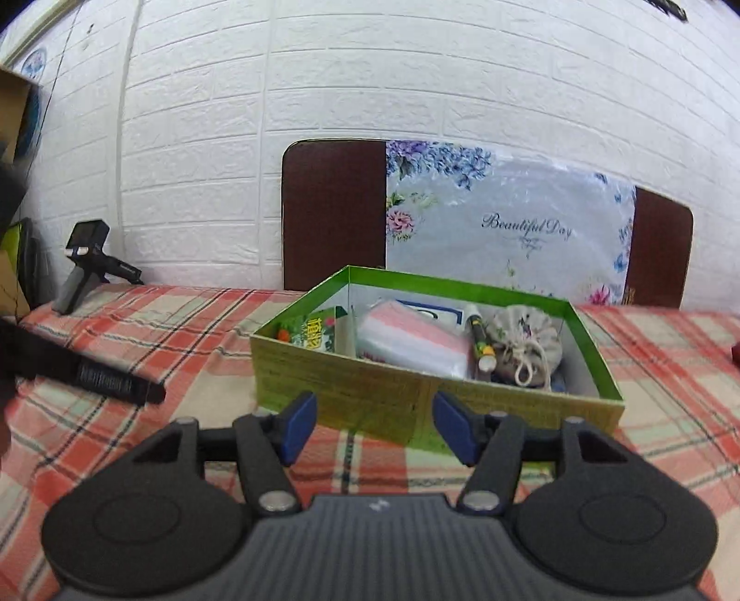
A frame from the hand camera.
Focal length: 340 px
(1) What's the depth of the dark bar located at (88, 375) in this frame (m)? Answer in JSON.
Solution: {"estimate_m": 0.118}
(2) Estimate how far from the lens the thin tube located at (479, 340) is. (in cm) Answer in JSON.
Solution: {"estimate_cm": 28.7}
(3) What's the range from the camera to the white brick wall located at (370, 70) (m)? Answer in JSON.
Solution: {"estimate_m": 0.456}
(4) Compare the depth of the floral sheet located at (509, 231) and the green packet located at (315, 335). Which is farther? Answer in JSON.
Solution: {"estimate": "floral sheet"}
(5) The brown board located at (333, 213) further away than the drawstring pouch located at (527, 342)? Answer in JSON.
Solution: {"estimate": true}
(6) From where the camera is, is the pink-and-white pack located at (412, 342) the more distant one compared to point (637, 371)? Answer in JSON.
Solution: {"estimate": false}
